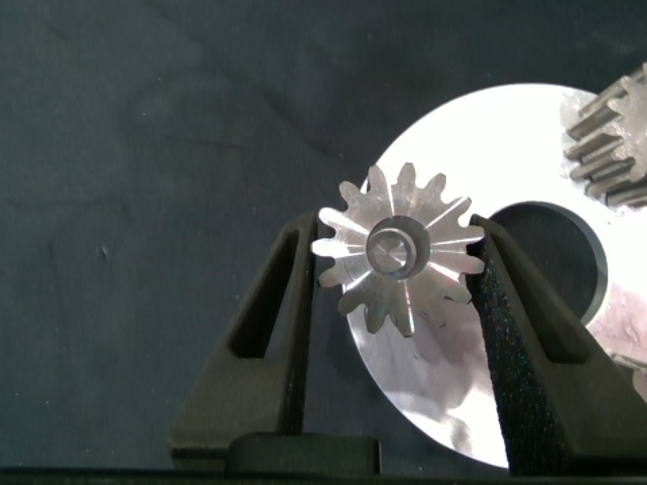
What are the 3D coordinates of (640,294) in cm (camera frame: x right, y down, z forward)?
(11.7, 1.9, 15.2)

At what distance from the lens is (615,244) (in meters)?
0.15

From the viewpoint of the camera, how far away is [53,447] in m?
0.17

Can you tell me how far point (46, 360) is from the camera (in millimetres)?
174

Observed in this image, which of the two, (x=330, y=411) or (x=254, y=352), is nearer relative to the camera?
(x=254, y=352)

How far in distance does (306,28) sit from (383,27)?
31 mm

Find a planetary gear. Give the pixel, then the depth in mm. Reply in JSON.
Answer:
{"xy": [398, 253], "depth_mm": 104}

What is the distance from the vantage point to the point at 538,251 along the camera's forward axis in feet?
0.53

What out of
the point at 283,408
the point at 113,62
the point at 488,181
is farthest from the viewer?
the point at 113,62

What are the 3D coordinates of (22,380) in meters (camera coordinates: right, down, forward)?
(-0.115, 0.053, 0.175)

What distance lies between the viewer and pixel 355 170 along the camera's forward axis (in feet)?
0.56

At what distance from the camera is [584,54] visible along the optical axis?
0.543ft

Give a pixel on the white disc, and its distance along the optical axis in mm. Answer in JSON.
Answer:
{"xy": [624, 310], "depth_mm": 152}

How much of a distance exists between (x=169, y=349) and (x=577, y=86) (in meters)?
0.19

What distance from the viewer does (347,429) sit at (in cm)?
16.2

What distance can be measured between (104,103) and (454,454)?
0.19 m

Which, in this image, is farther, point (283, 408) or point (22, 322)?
point (22, 322)

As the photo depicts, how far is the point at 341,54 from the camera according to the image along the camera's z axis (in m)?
0.17

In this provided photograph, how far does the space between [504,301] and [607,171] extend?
0.09m
